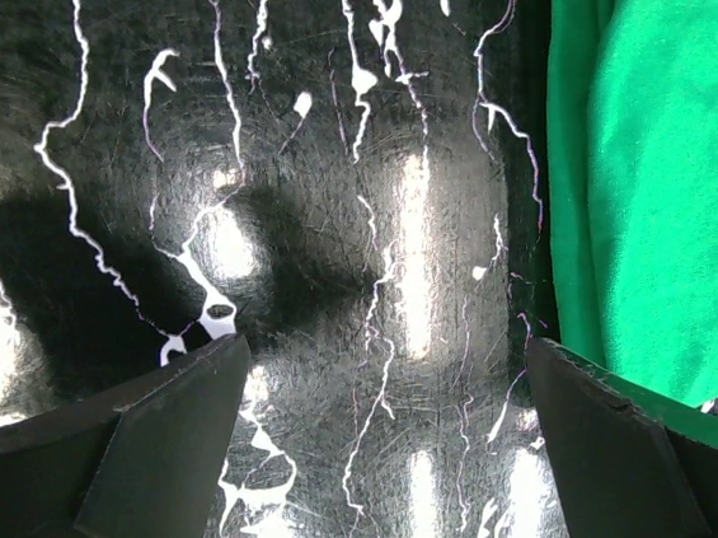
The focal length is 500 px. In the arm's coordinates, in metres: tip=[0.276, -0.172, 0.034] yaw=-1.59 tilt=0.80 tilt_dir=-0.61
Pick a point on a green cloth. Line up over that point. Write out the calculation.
Green cloth: pixel (674, 106)
Going straight down, the gripper lands at: (348, 330)
Gap right in the picture ≈ 0.109 m
Gap up in the picture ≈ 0.077 m
Picture right, in the arm's axes = (cos(yaw), sin(yaw)) = (cos(-1.59), sin(-1.59)) = (-0.019, -1.000)
Picture up, in the arm's axes = (-sin(yaw), cos(yaw)) = (1.000, -0.019)
Move = gap right * picture right + gap up * picture up = 0.109 * (-0.019, -1.000) + 0.077 * (1.000, -0.019) = (0.075, -0.110) m
Goal = tip + move = (0.276, -0.172) + (0.075, -0.110) = (0.351, -0.282) m
Distance to move = sqrt(0.075^2 + (-0.110)^2) = 0.133 m
Lined up before moving (within 0.02 m)? 0.133 >= 0.02, so no
